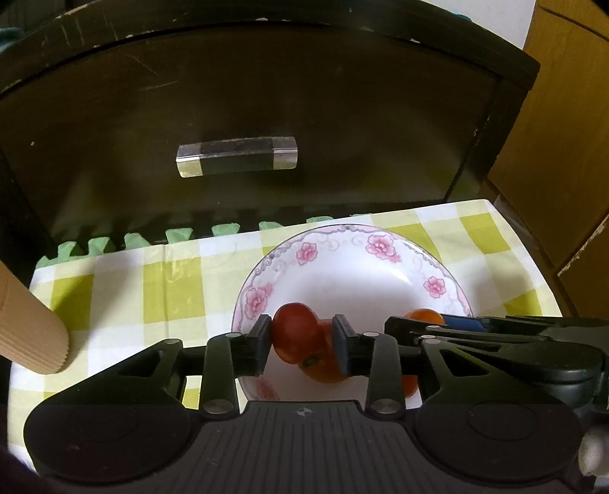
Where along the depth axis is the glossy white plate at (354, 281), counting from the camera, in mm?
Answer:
The camera is separated from the glossy white plate at (354, 281) by 239 mm.
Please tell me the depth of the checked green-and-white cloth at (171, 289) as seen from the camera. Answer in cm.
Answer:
The z-distance from the camera to the checked green-and-white cloth at (171, 289) is 22.6 cm.
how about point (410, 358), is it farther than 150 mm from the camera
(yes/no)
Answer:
no
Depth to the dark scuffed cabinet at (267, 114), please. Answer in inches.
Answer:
The dark scuffed cabinet at (267, 114) sits 7.5 in from the camera.
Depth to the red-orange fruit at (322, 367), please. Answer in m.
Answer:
The distance from the camera to the red-orange fruit at (322, 367) is 0.148 m.
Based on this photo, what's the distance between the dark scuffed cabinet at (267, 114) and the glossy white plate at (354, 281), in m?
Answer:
The direct distance between the dark scuffed cabinet at (267, 114) and the glossy white plate at (354, 281) works out to 0.153 m.
